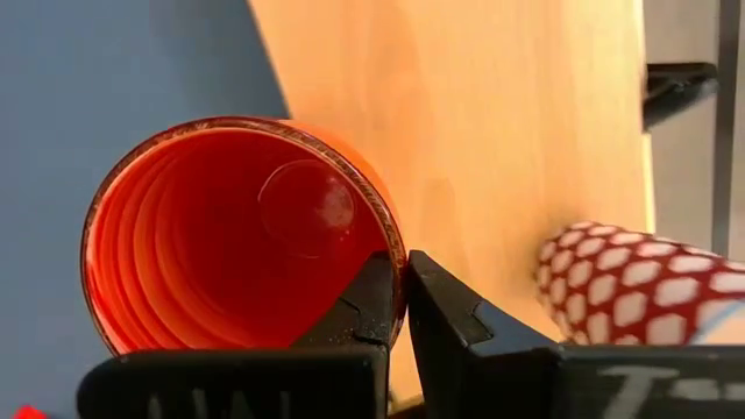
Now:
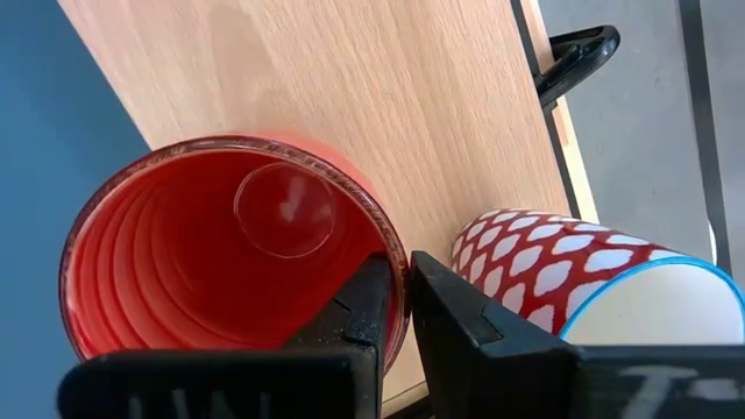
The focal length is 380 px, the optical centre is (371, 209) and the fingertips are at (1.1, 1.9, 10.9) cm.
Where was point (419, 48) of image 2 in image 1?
[548, 70]
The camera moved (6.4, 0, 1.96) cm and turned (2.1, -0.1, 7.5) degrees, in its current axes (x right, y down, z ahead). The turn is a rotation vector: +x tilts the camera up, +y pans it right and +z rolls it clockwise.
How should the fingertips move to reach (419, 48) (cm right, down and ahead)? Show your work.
Match in image 1: (548, 70)
Lens distortion: small
With the camera's turn undone = (548, 70) rotated by (-2.1, 0.1, -7.5) degrees = (528, 64)
Parallax in x = 528 - 419 = 109 px
Pixels from centre = 528 - 371 = 157 px
Depth = (focal length * move right - pixels from centre * move ahead) / parallax = (380 * 6.4 - 157 * 1.96) / 109 = (2432 - 307.72) / 109 = 2124.28 / 109 = 19.5 cm
Right of the camera = (x - centre x) * depth / focal length = (419 - 371) * 19.5 / 380 = 2.5 cm
Down from the camera = (y - centre y) * depth / focal length = (48 - 209) * 19.5 / 380 = -8.3 cm
From the fingertips = (right, down, depth) - fingertips = (2.5, -8.3, 19.5) - (1.1, 1.9, 10.9) = (1.4, -10.2, 8.6) cm
Is that point where the fingertips would close? no
